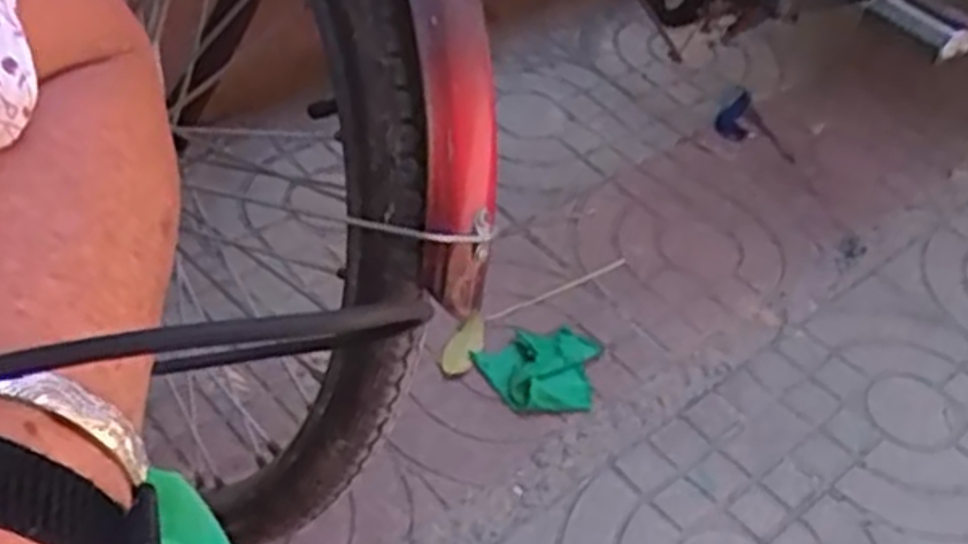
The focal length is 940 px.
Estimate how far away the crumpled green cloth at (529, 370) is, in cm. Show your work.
Opposite edges: (472, 355), (600, 354)
Physical size ≈ 12.6 cm
Size in the image = √((600 − 472)² + (355 − 354)²) = 128 px
Depth = focal length × physical size / size in the image = 940 × 12.6 / 128 = 92.5 cm
